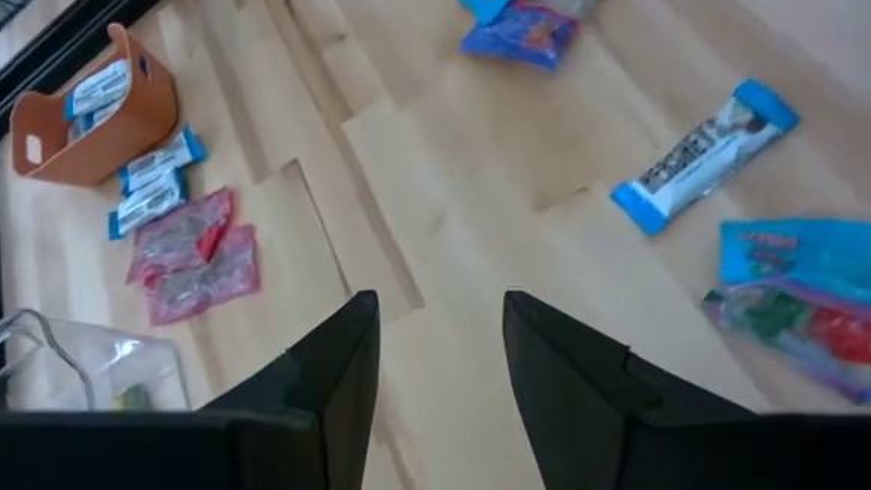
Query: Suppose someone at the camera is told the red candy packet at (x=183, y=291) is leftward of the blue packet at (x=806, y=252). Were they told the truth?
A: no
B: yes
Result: B
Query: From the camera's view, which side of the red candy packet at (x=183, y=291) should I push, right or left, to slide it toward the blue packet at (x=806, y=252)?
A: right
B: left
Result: B
